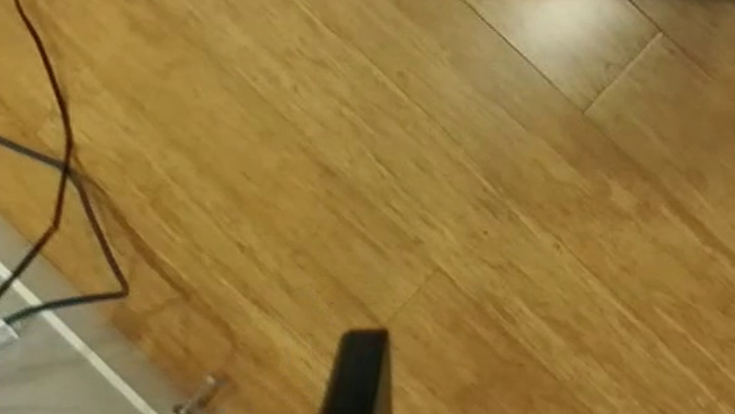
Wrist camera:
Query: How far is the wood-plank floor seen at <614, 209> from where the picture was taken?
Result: about 122.8 centimeters
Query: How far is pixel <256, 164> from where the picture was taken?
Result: about 137.9 centimeters
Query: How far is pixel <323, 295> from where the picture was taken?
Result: about 137.5 centimeters
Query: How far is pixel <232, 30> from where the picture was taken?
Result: about 136.2 centimeters
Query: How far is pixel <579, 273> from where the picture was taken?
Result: about 125.4 centimeters
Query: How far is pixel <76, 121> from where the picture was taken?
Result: about 146.1 centimeters
